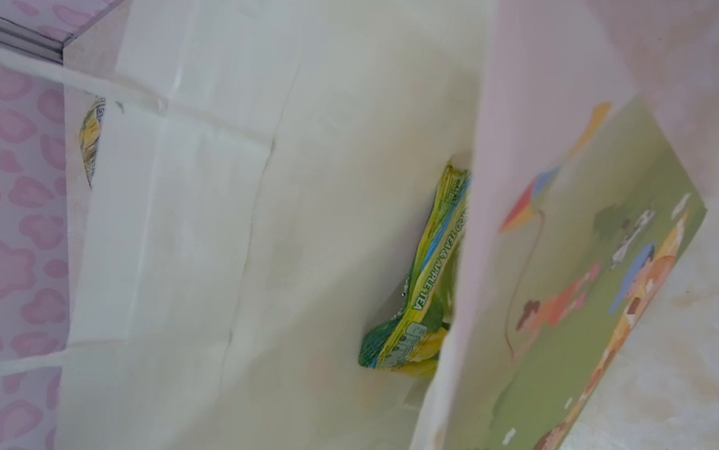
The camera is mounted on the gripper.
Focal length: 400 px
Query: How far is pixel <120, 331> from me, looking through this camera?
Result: Approximately 0.147 m
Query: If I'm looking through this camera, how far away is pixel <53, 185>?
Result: Approximately 0.809 m
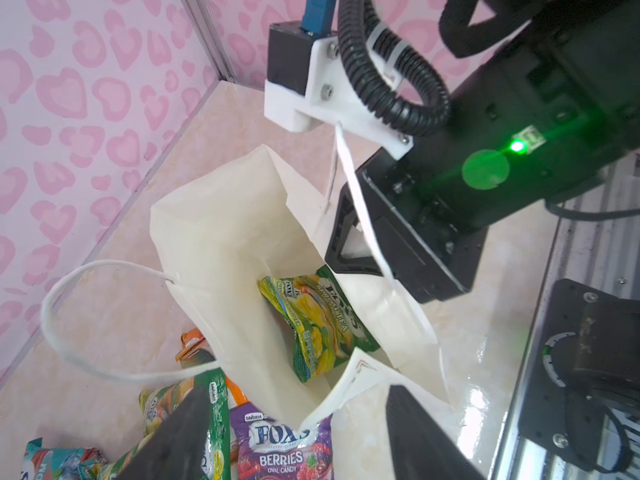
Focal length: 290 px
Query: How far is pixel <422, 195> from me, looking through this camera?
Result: Approximately 0.133 m
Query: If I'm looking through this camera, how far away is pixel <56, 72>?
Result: Approximately 0.409 m
